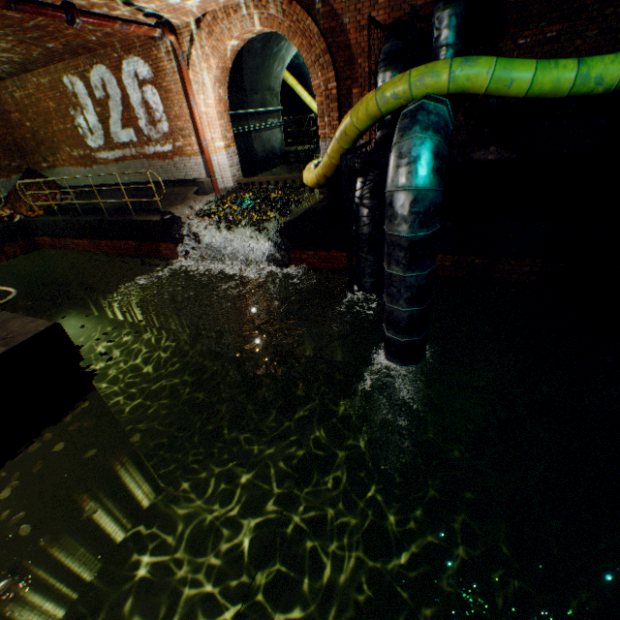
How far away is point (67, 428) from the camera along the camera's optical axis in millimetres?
4754

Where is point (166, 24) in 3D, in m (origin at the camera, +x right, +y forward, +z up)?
(-3.77, 8.12, 7.48)

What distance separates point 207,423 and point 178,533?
2965mm

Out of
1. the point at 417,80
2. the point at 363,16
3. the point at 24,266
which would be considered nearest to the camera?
the point at 417,80

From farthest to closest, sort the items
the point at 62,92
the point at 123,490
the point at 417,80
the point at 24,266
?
the point at 24,266
the point at 62,92
the point at 123,490
the point at 417,80

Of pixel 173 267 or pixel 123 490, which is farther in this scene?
pixel 173 267

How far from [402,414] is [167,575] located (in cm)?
530

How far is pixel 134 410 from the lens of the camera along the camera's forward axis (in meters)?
9.68

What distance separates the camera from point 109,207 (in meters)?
11.1

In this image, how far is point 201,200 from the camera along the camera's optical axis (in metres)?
9.59

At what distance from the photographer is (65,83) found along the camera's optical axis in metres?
10.5

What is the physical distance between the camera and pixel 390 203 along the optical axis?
11.5 feet

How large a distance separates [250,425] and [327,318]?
374 centimetres

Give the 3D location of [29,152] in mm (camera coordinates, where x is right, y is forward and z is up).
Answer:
(-11853, 13102, 6653)

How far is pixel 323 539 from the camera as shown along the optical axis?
6.42 metres

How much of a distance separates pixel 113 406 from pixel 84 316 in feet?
20.1

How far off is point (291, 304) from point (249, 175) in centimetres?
610

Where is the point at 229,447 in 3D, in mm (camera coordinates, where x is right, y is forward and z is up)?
(-2124, 8141, -3600)

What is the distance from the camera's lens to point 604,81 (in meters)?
3.70

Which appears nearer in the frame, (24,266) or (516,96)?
(516,96)

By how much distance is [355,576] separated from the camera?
5.88 m

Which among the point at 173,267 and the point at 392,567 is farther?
the point at 173,267

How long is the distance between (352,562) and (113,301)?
12.1m
